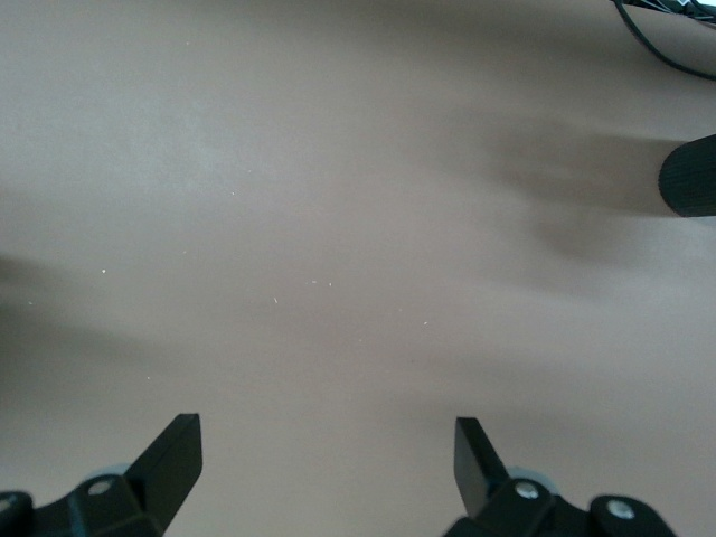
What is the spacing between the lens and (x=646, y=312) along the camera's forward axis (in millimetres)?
560

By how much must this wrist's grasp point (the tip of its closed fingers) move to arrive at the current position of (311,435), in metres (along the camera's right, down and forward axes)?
(-0.054, 0.157, 0.401)

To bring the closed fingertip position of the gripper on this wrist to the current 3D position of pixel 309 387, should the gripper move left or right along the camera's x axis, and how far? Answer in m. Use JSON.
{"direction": "left", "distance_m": 0.056}

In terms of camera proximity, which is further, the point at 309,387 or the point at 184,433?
the point at 309,387

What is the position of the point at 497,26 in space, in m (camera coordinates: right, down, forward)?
(0.169, -0.302, 0.531)

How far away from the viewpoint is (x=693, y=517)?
58.1cm

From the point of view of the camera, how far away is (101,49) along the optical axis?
20.68 inches

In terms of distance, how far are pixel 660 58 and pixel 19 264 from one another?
0.846 metres

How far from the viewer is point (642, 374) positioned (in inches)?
22.28

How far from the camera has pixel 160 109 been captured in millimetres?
531

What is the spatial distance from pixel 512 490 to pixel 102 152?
594mm

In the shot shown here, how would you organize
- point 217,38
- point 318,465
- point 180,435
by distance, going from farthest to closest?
point 318,465 → point 217,38 → point 180,435

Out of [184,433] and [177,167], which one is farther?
[177,167]

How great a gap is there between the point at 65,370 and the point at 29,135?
0.298m

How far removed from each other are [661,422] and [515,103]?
462mm

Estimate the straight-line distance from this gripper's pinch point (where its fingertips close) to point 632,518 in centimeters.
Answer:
10.0

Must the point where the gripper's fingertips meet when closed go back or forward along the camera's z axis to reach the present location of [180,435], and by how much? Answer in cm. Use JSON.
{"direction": "back", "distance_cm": 3.1}

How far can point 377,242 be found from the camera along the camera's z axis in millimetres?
548

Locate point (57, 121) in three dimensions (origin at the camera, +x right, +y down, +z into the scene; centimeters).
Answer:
(-37.5, -18.4, 53.0)

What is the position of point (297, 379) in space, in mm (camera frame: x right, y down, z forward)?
(-82, 141, 559)

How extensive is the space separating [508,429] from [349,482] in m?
0.222

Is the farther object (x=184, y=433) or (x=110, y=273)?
(x=110, y=273)

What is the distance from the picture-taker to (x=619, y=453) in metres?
0.573

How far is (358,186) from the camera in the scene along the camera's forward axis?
21.35 inches

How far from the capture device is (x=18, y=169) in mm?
533

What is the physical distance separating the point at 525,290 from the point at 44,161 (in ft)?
2.056

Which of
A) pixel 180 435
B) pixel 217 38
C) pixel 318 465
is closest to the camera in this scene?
pixel 180 435
